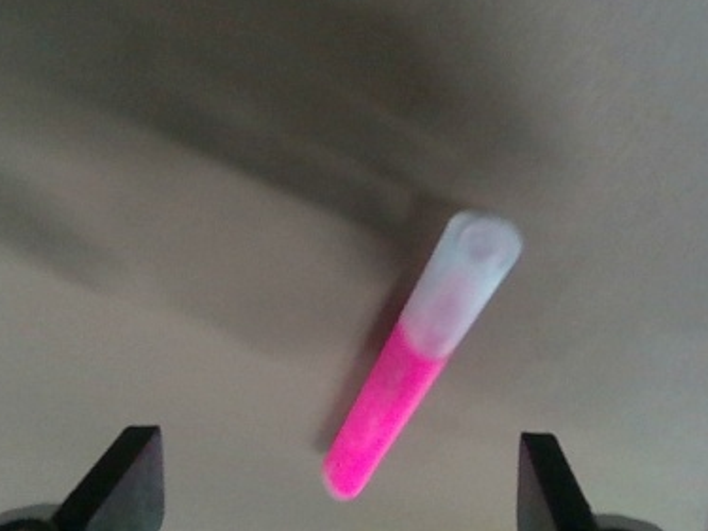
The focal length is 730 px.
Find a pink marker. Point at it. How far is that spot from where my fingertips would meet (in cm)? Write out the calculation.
Where the fingertips would meet: at (338, 487), depth ≈ 16.4 cm
Pink marker: at (478, 250), depth ≈ 14.9 cm
Ahead = object depth - fingertip depth = 14.9 - 16.4 = -1.5 cm
Right of the fingertips ≈ 2.9 cm
Down from the fingertips ≈ -5.4 cm
Total distance = √(ahead² + right² + down²) = √((-1.5)² + 2.9² + (-5.4)²) = 6.3 cm
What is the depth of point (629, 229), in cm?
14.7
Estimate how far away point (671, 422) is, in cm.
20.8
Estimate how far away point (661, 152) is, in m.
0.131
